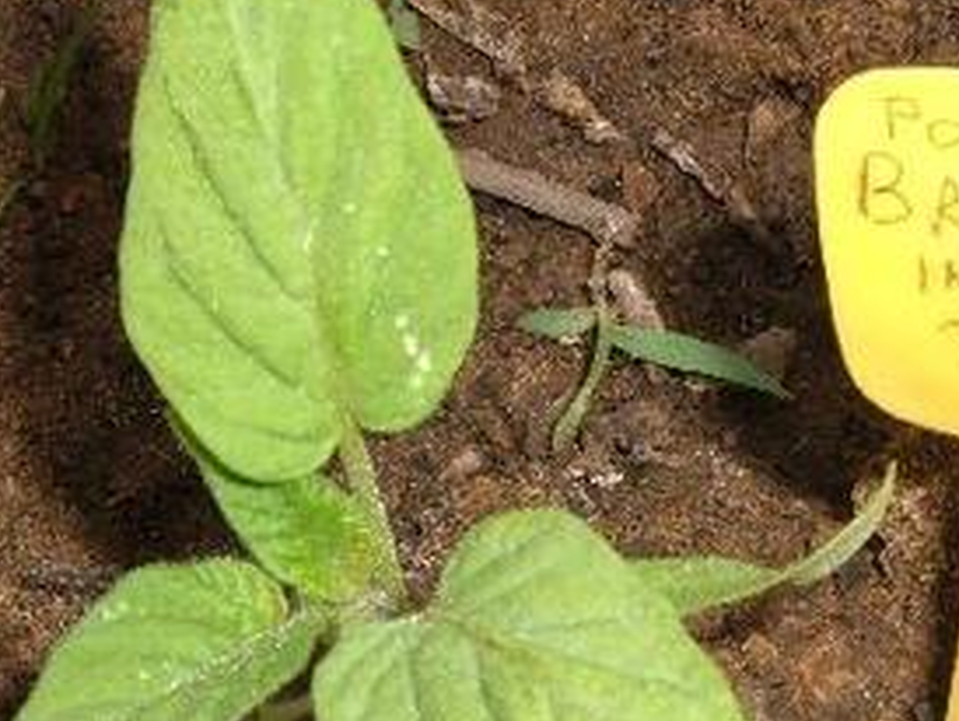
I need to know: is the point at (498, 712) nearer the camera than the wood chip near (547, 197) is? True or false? True.
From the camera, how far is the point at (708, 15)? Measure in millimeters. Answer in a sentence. Looking through the camera, the point at (708, 15) is about 412 mm away.
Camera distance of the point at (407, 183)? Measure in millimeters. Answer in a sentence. The camera sees the point at (407, 183) at a depth of 304 mm.
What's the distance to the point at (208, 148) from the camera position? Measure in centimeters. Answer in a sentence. The distance between the lens and the point at (208, 148) is 30.1 cm.
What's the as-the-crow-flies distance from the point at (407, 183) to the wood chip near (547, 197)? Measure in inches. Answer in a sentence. The distance separating the point at (407, 183) and the wood chip near (547, 197) is roughly 3.6 in.
